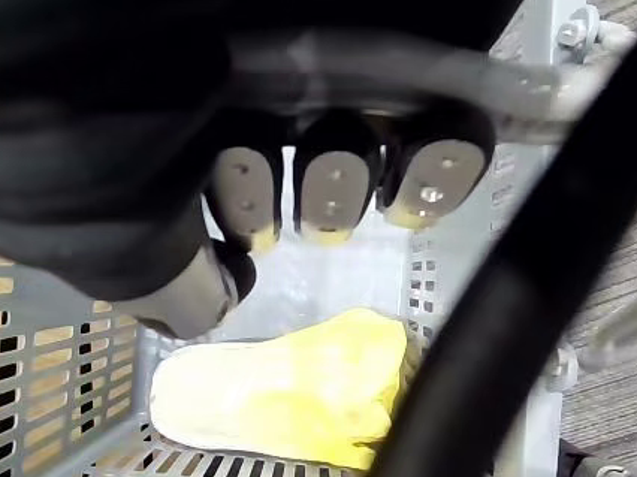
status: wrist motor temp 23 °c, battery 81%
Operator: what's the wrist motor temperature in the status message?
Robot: 23 °c
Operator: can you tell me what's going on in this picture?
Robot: a dark robotic hand with grey fingertip pads is held over a grey plastic basket with slotted sides. inside the basket is a pale yellow and white item that looks like a cabbage. a thick black bar or tube cuts across the right side of the view.
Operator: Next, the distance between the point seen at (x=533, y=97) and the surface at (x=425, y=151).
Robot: Approximately 0.7 inches
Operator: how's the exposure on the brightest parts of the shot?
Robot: overexposed, pretty washed out
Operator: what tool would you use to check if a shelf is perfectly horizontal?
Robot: a spirit level
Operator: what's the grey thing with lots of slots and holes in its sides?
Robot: a plastic basket or crate
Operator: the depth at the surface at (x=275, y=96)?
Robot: Approximately 2.9 inches
